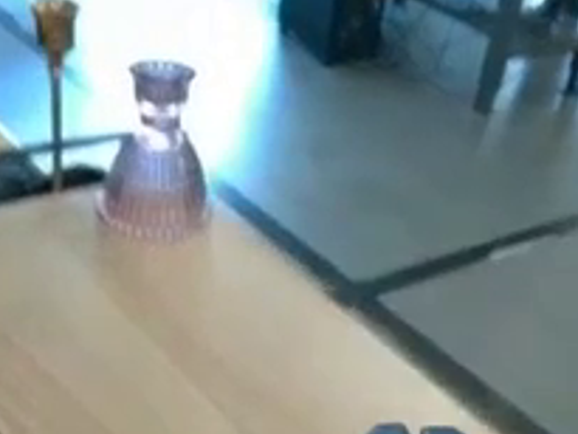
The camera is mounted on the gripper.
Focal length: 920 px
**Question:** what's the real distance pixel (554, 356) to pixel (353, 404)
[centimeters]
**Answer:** 190.4 cm.

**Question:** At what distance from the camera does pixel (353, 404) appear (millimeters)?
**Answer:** 434 mm.

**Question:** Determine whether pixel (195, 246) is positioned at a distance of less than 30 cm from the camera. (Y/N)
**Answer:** N.

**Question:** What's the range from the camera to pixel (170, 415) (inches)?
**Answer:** 16.2 in.

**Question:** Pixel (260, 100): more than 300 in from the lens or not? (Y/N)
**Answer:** N.

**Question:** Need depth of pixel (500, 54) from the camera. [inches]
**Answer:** 135.9 in.

